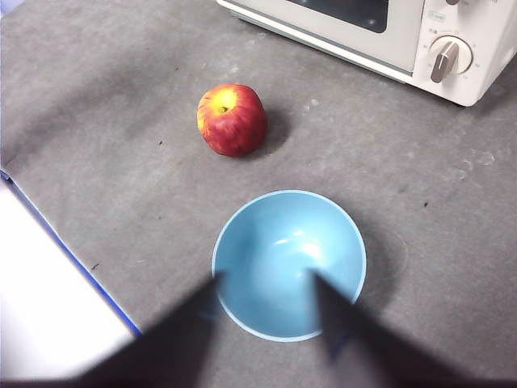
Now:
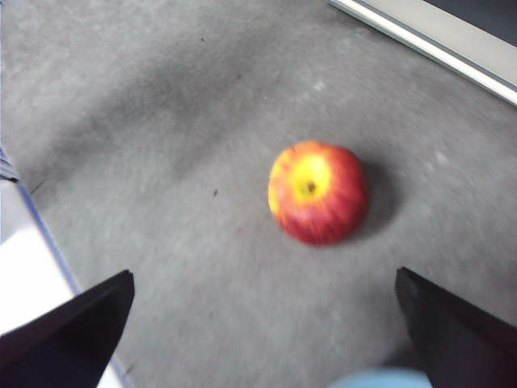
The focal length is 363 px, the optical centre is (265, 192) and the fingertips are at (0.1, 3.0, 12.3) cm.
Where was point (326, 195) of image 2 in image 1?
[234, 108]
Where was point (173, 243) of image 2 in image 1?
[128, 179]
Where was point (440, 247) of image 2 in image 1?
[315, 150]
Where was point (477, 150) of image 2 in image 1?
[335, 94]
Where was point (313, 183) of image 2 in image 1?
[225, 107]
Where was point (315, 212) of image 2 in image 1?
[227, 119]
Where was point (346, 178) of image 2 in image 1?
[247, 98]
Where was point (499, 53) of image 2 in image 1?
[349, 33]
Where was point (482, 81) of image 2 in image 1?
[336, 52]
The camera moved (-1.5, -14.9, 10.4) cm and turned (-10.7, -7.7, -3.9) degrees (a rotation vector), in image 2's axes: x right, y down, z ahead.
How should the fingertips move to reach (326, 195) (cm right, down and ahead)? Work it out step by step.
Same point in image 1: (234, 108)
Lens distortion: small
With the camera's turn undone = (234, 108) rotated by (10.7, 7.7, 3.9) degrees = (291, 32)
Parallax in y = 32 - 195 = -163 px
Pixels from centre = 32 - 192 = -160 px
Depth = (focal length · move down - pixels from centre · move ahead) / parallax = (363 · (-14.9) - (-160) · 10.4) / (-163) = (-5408.7 - (-1664)) / (-163) = -3744.7 / (-163) = 23.0 cm
Right of the camera = (x - centre x) · depth / focal length = (326 - 265) · 23.0 / 363 = 3.9 cm
Down from the camera = (y - centre y) · depth / focal length = (195 - 192) · 23.0 / 363 = 0.2 cm
Offset = (right, down, depth) - fingertips = (3.9, 0.2, 23.0) - (0.1, 3.0, 12.3) = (3.8, -2.8, 10.7) cm
Between the fingers? no
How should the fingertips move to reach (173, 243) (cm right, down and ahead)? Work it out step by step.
Same point in image 1: (128, 179)
Lens distortion: small
With the camera's turn undone = (128, 179) rotated by (10.7, 7.7, 3.9) degrees = (182, 104)
Parallax in y = 104 - 243 = -139 px
Pixels from centre = 104 - 192 = -88 px
Depth = (focal length · move down - pixels from centre · move ahead) / parallax = (363 · (-14.9) - (-88) · 10.4) / (-139) = (-5408.7 - (-915.2)) / (-139) = -4493.5 / (-139) = 32.3 cm
Right of the camera = (x - centre x) · depth / focal length = (173 - 265) · 32.3 / 363 = -8.2 cm
Down from the camera = (y - centre y) · depth / focal length = (243 - 192) · 32.3 / 363 = 4.5 cm
Offset = (right, down, depth) - fingertips = (-8.2, 4.5, 32.3) - (0.1, 3.0, 12.3) = (-8.3, 1.5, 20.0) cm
Between the fingers? no
